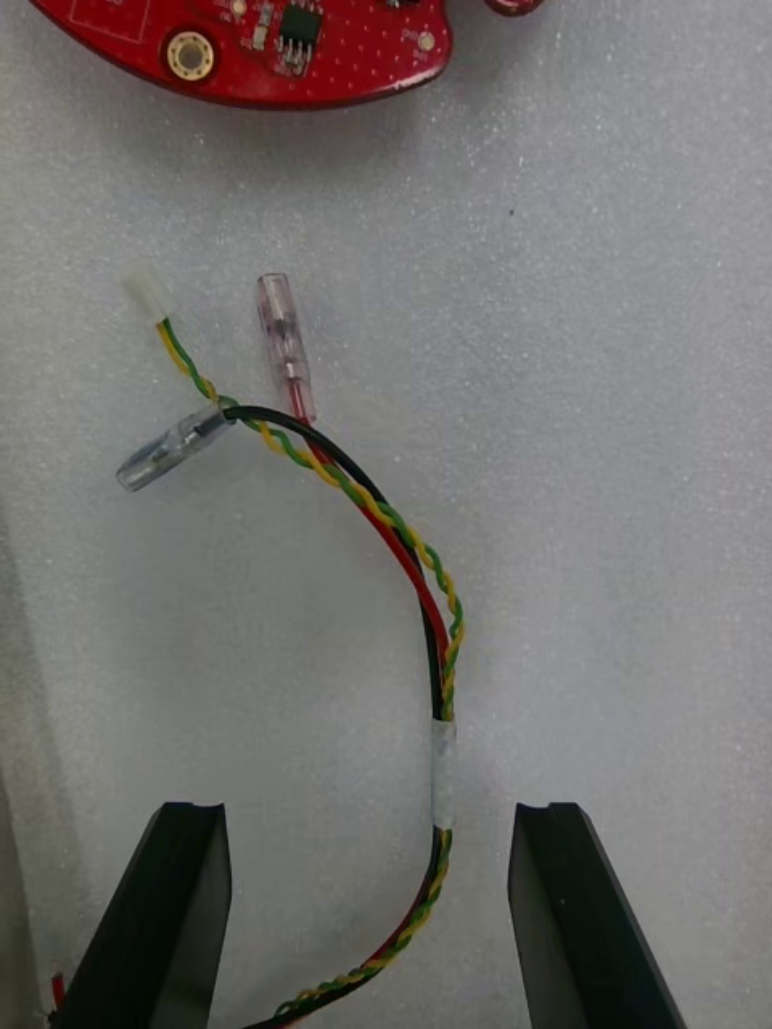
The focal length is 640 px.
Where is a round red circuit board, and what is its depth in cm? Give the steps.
Position in the image: (272, 49)
Edge pixels: (98, 54), (449, 54)
Span in the image = 449 - 98 = 351 px
Actual span ≈ 4.6 cm
Distance from the camera = focal length × actual span / span in the image = 640 × 4.6 / 351 = 8.4 cm
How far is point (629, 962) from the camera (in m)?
0.073
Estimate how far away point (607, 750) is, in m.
0.126
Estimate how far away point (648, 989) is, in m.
0.070
